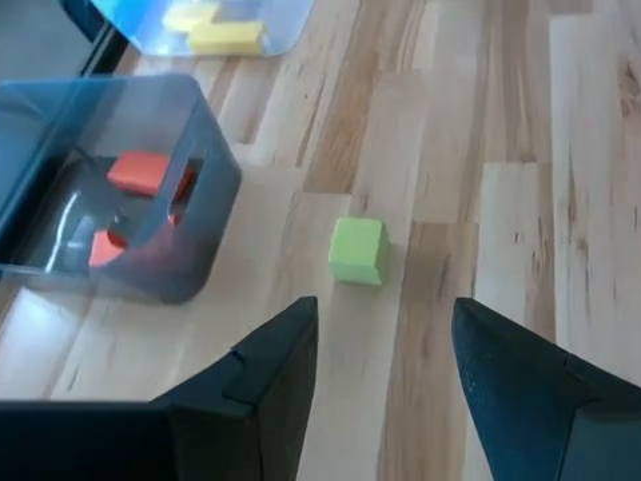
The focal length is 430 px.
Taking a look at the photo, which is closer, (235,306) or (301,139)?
(235,306)

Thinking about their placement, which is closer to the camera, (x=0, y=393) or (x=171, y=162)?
(x=171, y=162)

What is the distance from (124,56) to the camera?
45.2cm

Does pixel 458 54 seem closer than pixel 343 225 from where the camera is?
No

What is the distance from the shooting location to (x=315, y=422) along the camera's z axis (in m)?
0.239

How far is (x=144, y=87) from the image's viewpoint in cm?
30.0

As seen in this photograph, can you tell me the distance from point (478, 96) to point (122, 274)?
26.6cm

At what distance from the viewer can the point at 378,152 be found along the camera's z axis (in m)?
0.312

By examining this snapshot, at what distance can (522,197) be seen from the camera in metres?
0.265

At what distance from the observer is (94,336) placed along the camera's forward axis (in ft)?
1.013

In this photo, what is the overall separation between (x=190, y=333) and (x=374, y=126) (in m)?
0.196

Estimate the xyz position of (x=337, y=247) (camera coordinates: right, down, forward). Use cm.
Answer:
(1.0, 0.4, 25.4)

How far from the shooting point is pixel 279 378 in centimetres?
6.7

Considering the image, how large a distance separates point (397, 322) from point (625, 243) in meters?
0.139

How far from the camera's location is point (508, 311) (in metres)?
0.236

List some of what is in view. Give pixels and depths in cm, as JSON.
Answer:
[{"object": "green cube", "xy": [358, 250], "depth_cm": 25.0}]

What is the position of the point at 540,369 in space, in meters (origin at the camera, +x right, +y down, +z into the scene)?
(0.036, 0.021, 0.067)

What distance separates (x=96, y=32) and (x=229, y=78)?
206 millimetres
